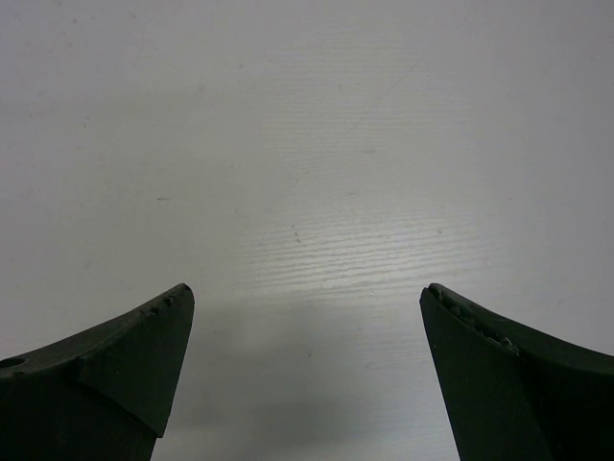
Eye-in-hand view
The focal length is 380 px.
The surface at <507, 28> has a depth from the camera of 0.291 m.
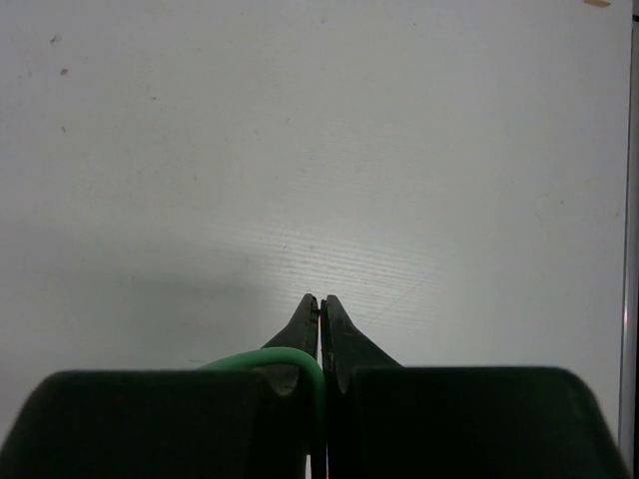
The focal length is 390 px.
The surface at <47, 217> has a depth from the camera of 0.300 m.
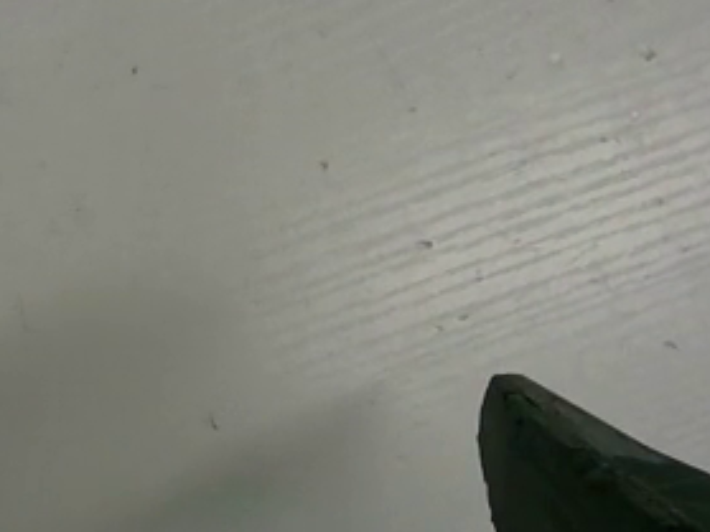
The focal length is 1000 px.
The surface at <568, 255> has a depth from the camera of 0.223 m.
